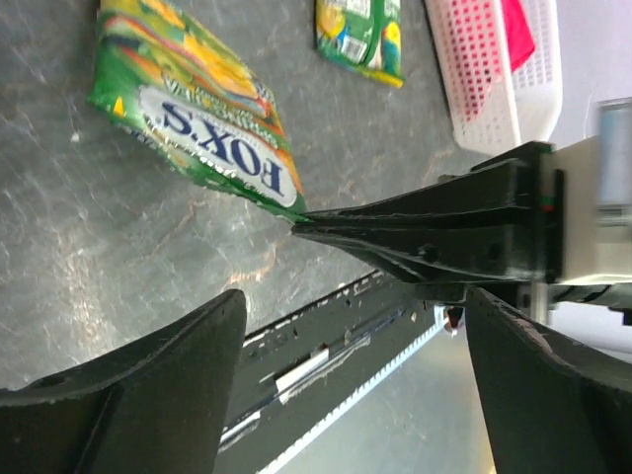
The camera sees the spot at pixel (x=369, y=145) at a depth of 18.1 inches.
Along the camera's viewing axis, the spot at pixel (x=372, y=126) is 18.2 inches out.
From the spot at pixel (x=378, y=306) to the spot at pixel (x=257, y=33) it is 11.9 inches.
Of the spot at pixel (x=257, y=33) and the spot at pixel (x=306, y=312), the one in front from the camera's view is the spot at pixel (x=257, y=33).
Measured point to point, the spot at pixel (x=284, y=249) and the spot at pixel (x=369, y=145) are 6.4 inches apart.
